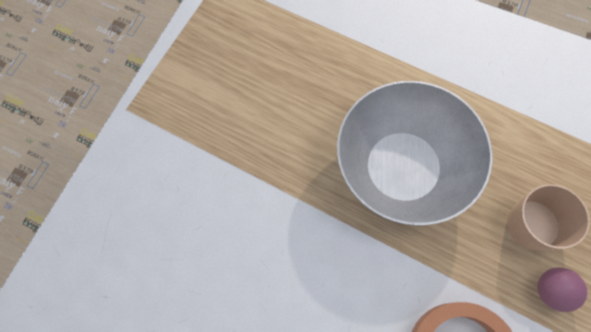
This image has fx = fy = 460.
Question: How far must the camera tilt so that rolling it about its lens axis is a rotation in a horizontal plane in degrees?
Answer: 18°.

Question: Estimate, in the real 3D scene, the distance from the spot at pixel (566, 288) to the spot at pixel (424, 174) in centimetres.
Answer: 17.2 cm.

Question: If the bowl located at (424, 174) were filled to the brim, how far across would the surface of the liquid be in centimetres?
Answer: 14.9 cm.

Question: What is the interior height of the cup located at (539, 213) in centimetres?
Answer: 4.7 cm.

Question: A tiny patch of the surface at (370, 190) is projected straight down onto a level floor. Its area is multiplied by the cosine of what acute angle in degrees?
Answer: 45°.

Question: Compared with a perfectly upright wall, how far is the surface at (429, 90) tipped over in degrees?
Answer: 15°.

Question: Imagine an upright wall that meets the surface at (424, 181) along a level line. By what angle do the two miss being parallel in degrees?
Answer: 90°.

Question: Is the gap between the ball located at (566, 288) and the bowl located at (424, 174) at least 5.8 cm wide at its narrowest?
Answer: Yes.

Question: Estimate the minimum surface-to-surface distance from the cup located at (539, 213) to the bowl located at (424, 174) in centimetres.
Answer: 4.3 cm.

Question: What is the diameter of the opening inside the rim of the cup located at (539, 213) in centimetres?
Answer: 6.0 cm.

